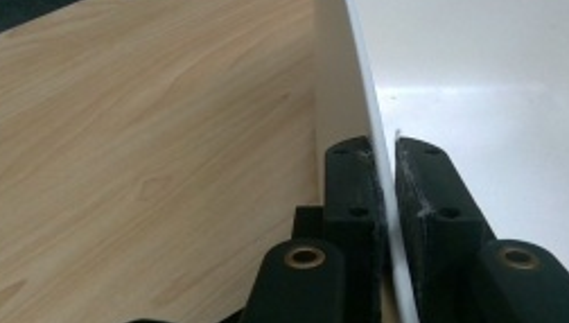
<question>Along the viewing direction, how far away is the point at column 156, row 5? Answer in a sentence.</question>
<answer>The estimated depth of the point at column 156, row 5 from the camera is 39.1 cm.</answer>
<question>What's the extra depth of the point at column 301, row 7 beyond the point at column 314, row 195? Answer in a sentence.</question>
<answer>Measured from the camera, the point at column 301, row 7 sits behind the point at column 314, row 195 by 12.0 cm.</answer>
<question>how far apart the point at column 301, row 7 and the point at column 156, row 5
Answer in a sentence.</question>
<answer>The point at column 301, row 7 and the point at column 156, row 5 sit about 11.1 cm from each other.</answer>
